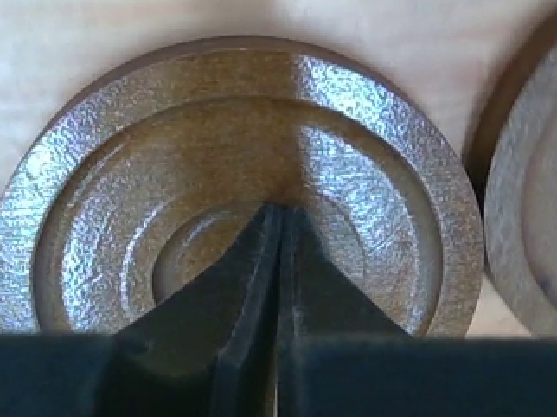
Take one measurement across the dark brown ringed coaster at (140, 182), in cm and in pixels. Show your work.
Actual size ~ 9.9 cm
Edge pixels: (10, 183), (470, 187)
Size in the image = sqrt((470 - 10)**2 + (187 - 183)**2) = 460 px
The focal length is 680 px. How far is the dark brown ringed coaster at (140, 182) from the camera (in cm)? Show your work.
Distance = focal length * actual size / size in the image = 680 * 9.9 / 460 = 14.6 cm
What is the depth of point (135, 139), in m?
0.141
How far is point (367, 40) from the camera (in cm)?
14.5
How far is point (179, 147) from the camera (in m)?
0.143
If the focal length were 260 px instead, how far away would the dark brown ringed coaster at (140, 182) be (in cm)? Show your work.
Distance = focal length * actual size / size in the image = 260 * 9.9 / 460 = 5.6 cm
